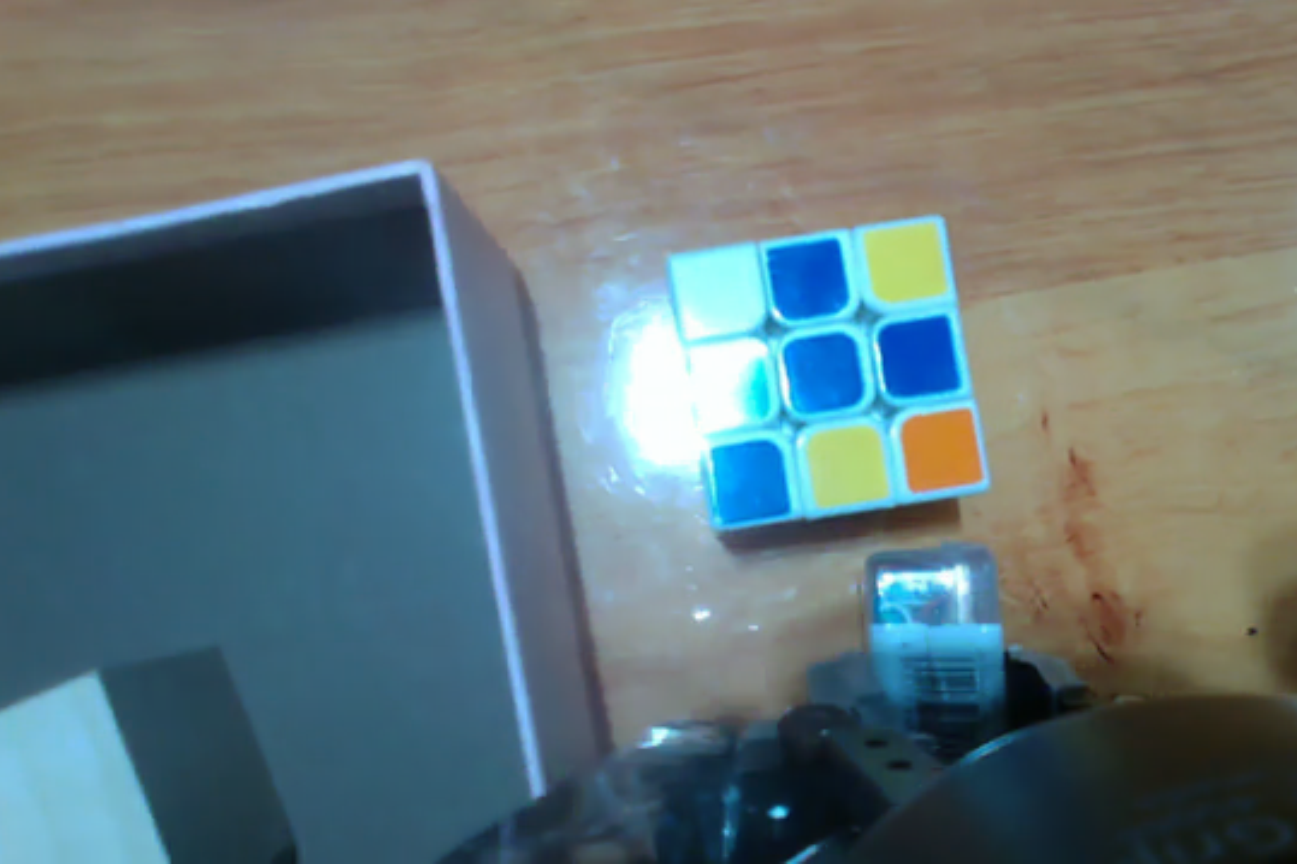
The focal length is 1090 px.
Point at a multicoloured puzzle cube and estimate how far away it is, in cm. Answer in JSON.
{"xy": [816, 314], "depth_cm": 21.1}
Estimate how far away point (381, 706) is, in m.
0.257
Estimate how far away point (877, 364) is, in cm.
21.0
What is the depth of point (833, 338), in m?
0.210
